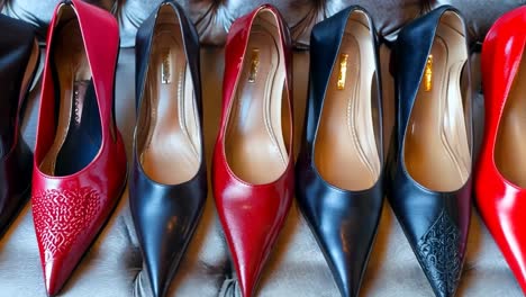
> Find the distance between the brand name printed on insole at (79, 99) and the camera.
About 0.651 meters
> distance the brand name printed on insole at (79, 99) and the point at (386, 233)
About 0.277 meters
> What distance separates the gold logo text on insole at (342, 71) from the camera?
About 0.661 meters
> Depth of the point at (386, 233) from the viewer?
About 0.599 meters
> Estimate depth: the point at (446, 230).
About 0.571 meters
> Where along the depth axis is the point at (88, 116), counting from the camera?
About 0.635 meters
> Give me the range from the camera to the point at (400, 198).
About 0.591 meters
